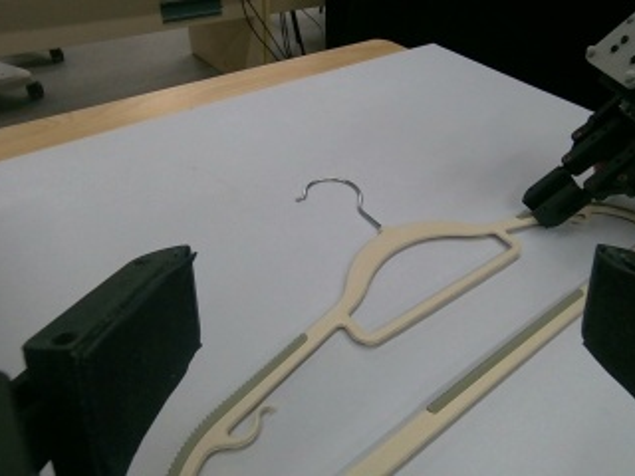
The camera is separated from pixel column 16, row 183 by 0.344m.
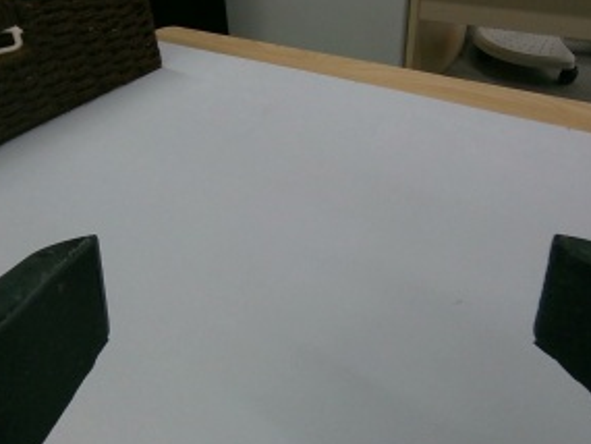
The camera is separated from pixel column 104, row 115 by 0.457m.
